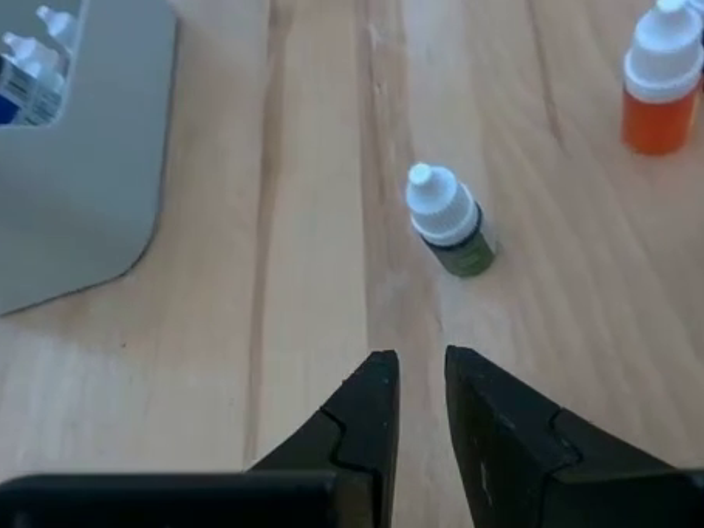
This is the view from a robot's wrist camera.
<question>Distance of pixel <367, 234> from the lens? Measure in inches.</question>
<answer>Approximately 6.9 inches.</answer>
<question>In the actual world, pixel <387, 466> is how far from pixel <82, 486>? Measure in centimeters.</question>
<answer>Approximately 4.4 centimeters.</answer>
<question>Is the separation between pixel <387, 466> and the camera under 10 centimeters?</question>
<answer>Yes.</answer>
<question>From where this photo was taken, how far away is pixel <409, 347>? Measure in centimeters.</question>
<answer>Approximately 15.1 centimeters.</answer>
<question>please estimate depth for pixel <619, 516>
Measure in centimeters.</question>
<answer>Approximately 4.3 centimeters.</answer>
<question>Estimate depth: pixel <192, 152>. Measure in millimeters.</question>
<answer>Approximately 239 millimeters.</answer>
